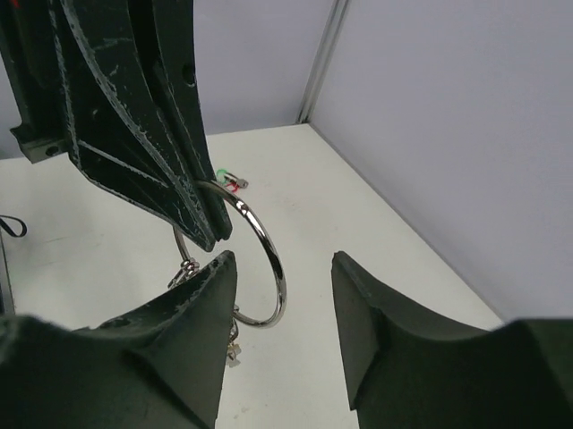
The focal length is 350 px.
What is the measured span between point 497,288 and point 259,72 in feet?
2.286

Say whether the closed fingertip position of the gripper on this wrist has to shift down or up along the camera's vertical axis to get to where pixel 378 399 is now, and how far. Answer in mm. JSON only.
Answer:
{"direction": "down", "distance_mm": 23}

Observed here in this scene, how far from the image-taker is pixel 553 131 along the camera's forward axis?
21.32 inches

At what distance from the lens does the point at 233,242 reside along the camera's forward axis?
0.606m

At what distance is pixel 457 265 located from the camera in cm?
71.8

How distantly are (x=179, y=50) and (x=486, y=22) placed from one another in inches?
24.94

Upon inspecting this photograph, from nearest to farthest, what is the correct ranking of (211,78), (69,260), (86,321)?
(86,321) < (69,260) < (211,78)

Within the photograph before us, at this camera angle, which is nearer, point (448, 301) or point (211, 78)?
point (448, 301)

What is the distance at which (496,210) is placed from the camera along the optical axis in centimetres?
63.9

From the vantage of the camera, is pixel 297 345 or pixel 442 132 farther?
pixel 442 132

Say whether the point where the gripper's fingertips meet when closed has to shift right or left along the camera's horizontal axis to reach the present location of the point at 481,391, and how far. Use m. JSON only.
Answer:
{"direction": "right", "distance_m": 0.026}

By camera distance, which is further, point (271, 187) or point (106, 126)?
point (271, 187)

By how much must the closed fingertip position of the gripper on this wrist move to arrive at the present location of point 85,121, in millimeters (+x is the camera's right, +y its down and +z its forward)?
(-89, -60, 5)

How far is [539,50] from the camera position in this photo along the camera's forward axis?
1.749 ft

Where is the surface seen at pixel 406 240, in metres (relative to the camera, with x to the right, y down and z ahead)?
(0.251, 0.050, 0.733)

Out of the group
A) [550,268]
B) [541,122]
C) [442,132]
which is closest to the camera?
[541,122]

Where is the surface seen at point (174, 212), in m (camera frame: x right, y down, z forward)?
(-0.056, -0.002, 0.172)

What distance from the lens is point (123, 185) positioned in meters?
0.175

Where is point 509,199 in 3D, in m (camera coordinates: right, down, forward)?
(0.397, -0.031, 0.617)

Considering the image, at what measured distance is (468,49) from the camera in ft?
2.010

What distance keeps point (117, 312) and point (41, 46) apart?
41.4 cm

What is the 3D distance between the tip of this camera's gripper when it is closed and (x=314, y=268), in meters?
0.473

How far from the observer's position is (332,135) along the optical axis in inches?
36.87

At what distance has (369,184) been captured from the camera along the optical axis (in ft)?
2.808

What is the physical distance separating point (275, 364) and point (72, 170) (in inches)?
19.27

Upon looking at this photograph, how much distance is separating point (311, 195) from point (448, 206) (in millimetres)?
283

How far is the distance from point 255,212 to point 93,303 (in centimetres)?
31.3
